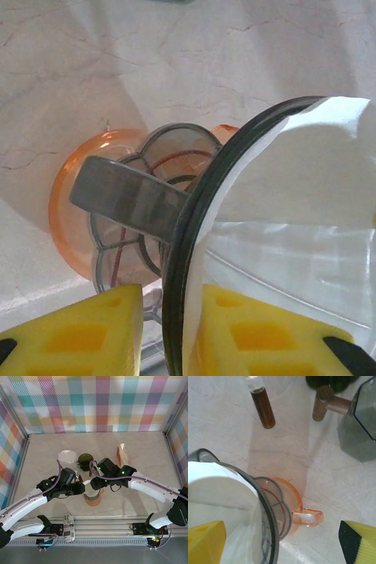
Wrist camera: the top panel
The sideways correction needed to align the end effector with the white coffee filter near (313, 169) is 5cm to the right.
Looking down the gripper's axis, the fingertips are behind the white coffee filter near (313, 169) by 3cm.
